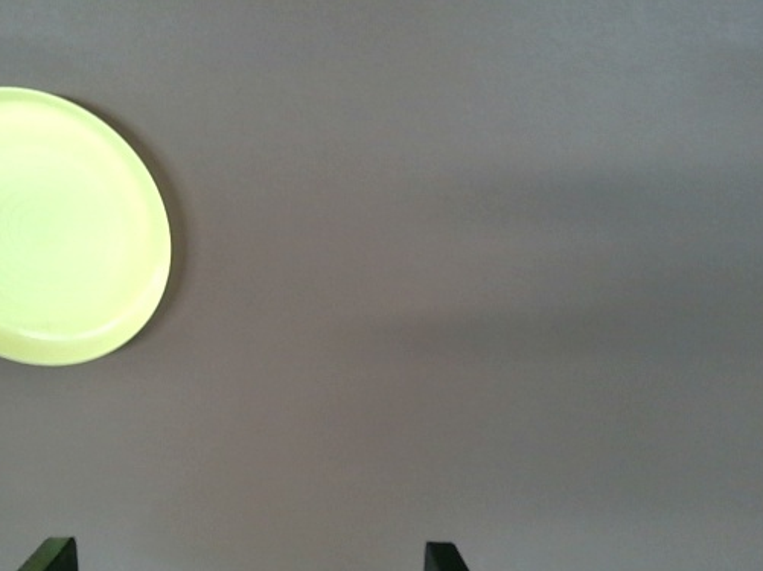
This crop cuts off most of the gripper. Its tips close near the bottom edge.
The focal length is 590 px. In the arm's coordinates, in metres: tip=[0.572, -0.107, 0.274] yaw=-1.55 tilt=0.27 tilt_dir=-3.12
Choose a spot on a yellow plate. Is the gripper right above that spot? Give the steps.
Yellow plate: at (26, 218)
Where the gripper would land: (275, 279)
Error right in the image ≈ -0.169 m
Error up in the image ≈ 0.047 m
Image right, in the arm's axes = (cos(yaw), sin(yaw)) = (cos(-1.55), sin(-1.55)) = (0.021, -1.000)
Image up, in the arm's axes = (-sin(yaw), cos(yaw)) = (1.000, 0.021)
Move = error right × image right + error up × image up = -0.169 × (0.021, -1.000) + 0.047 × (1.000, 0.021) = (0.043, 0.170) m
Goal = tip + move = (0.572, -0.107) + (0.043, 0.170) = (0.615, 0.063) m
Distance to move = √(0.043² + 0.170²) = 0.175 m
Lined up (within 0.02 m)? 0.175 ≥ 0.02, so no
